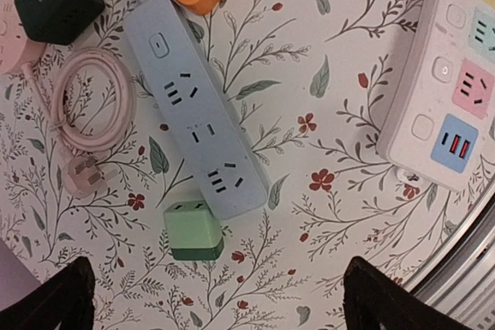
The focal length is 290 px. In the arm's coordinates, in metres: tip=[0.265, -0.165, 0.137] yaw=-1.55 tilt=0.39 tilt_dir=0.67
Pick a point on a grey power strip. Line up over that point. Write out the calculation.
Grey power strip: at (233, 183)
Spot straight below the gripper: (257, 185)
Gap right in the picture ≈ -0.017 m
Gap up in the picture ≈ -0.001 m
Picture right, in the arm's axes = (cos(yaw), sin(yaw)) = (cos(-1.55), sin(-1.55)) = (0.021, -1.000)
Picture up, in the arm's axes = (-sin(yaw), cos(yaw)) = (1.000, 0.021)
Move = gap right · picture right + gap up · picture up = -0.017 · (0.021, -1.000) + (-0.001) · (1.000, 0.021) = (-0.001, 0.017) m
Target = tip + move = (0.265, -0.165) + (-0.001, 0.017) = (0.264, -0.148) m
Length of the move = √((-0.001)² + 0.017²) = 0.017 m
Lined up before the move (within 0.02 m)? 0.017 < 0.02, so yes
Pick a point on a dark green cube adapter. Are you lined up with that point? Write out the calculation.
Dark green cube adapter: at (60, 2)
Spot straight below the gripper: (257, 185)
Gap right in the picture ≈ -0.148 m
Gap up in the picture ≈ 0.137 m
Picture right, in the arm's axes = (cos(yaw), sin(yaw)) = (cos(-1.55), sin(-1.55)) = (0.021, -1.000)
Picture up, in the arm's axes = (-sin(yaw), cos(yaw)) = (1.000, 0.021)
Move = gap right · picture right + gap up · picture up = -0.148 · (0.021, -1.000) + 0.137 · (1.000, 0.021) = (0.134, 0.151) m
Target = tip + move = (0.265, -0.165) + (0.134, 0.151) = (0.399, -0.014) m
Length of the move = √(0.134² + 0.151²) = 0.202 m
Lined up (within 0.02 m)? 0.202 ≥ 0.02, so no
